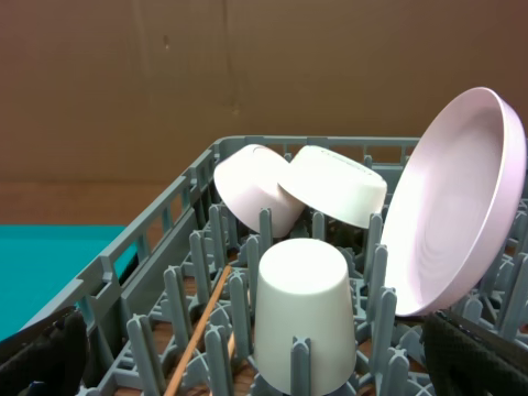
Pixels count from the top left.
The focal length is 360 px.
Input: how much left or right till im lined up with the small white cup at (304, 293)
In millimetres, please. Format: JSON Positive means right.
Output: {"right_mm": 27}
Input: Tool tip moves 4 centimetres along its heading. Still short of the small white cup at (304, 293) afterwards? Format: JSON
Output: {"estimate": true}
